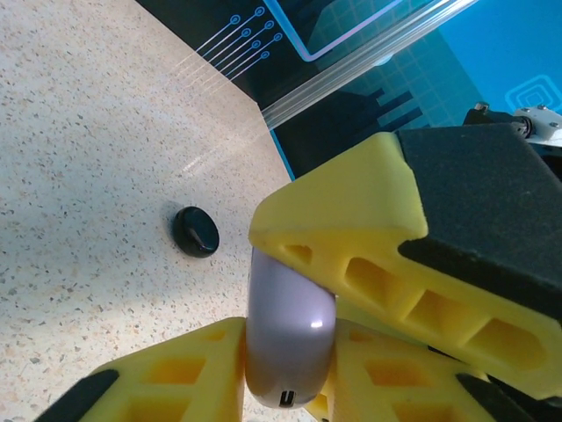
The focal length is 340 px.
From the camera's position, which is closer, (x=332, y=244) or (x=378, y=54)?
(x=332, y=244)

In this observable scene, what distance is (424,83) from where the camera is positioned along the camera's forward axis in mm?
710

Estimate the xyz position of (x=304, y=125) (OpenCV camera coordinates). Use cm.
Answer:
(5.5, -20.2, 81.0)

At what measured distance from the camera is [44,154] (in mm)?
220

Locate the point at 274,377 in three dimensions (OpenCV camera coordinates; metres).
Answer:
(-0.001, 0.035, 0.072)

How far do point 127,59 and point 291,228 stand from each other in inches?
15.08

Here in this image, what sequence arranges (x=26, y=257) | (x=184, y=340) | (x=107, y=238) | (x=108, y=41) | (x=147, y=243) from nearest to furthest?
(x=184, y=340), (x=26, y=257), (x=107, y=238), (x=147, y=243), (x=108, y=41)

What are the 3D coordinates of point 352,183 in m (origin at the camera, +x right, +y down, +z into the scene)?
(0.014, -0.005, 0.068)

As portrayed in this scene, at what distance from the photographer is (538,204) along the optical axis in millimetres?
60

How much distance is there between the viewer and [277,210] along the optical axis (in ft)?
0.25

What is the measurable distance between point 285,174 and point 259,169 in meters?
0.14

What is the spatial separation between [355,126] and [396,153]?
0.72 metres

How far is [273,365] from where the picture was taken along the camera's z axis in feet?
0.23

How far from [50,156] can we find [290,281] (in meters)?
0.22

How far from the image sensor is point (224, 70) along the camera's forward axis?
0.65 meters

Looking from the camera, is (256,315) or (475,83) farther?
(475,83)

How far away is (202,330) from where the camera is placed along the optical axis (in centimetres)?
8.0

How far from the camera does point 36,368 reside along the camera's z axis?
0.16 m

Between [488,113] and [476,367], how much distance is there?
11.3 cm

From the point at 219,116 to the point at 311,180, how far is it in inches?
19.23

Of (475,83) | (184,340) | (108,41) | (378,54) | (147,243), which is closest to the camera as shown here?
(184,340)

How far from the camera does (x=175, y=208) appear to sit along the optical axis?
318 mm

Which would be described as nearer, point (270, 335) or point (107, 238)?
point (270, 335)
